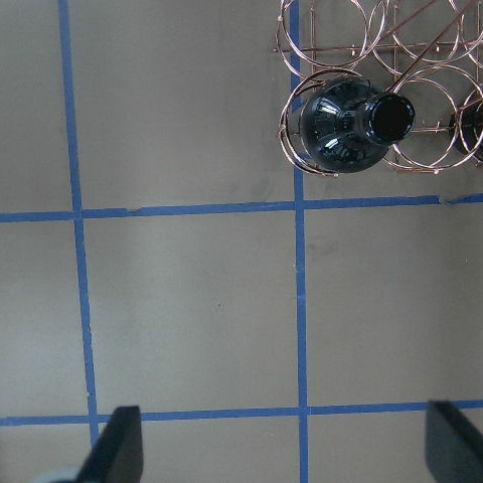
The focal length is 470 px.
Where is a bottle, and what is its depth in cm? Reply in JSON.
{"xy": [349, 121], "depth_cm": 31.1}
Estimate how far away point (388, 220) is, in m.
0.520
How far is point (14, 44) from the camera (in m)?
0.498
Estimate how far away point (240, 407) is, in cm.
54.7
